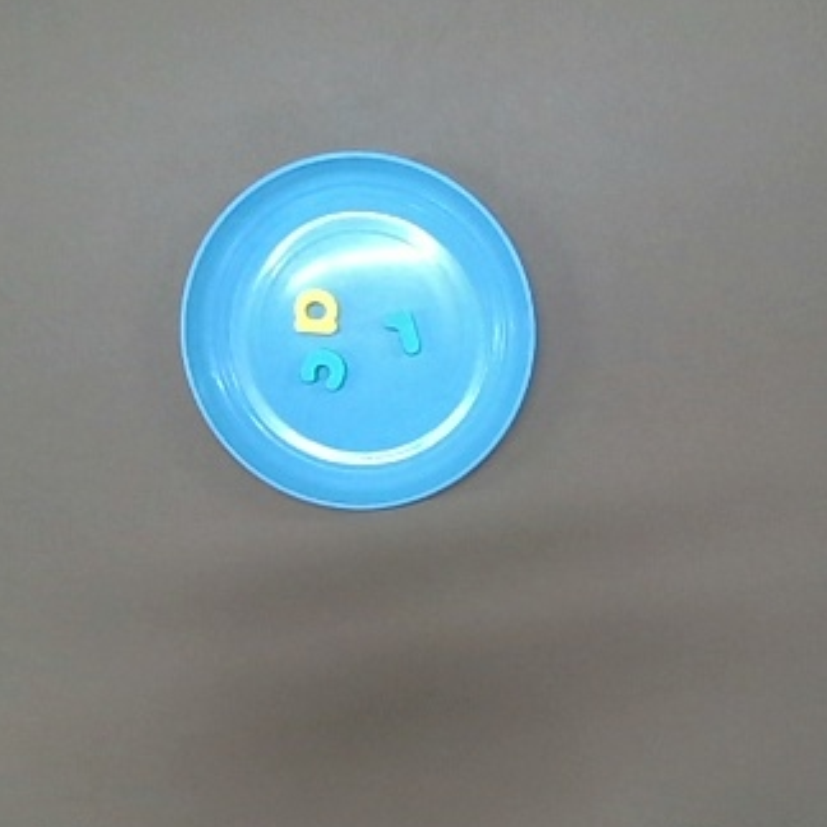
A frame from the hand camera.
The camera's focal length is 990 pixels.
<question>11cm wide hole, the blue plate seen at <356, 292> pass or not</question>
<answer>no</answer>
